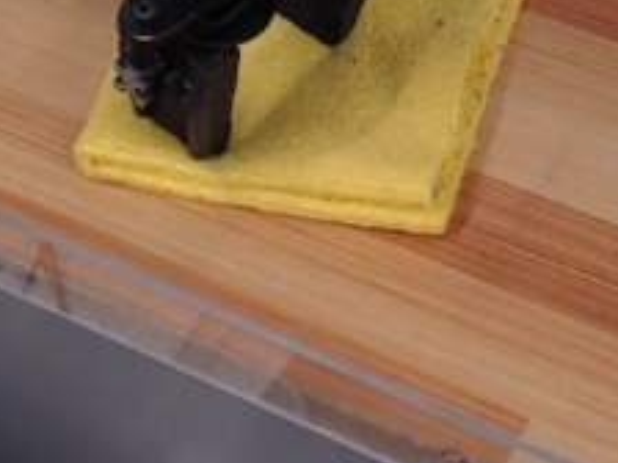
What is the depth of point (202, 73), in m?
0.402
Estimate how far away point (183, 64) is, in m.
0.405
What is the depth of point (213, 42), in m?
0.407
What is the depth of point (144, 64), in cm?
40.0
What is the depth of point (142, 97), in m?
0.404
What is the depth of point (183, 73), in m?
0.407
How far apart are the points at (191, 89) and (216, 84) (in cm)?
0.6
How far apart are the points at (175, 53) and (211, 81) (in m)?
0.011
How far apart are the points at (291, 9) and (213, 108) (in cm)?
7.3
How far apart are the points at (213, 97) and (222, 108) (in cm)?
0.9
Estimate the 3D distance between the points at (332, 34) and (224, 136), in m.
0.057
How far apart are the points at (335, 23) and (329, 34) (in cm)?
0.6
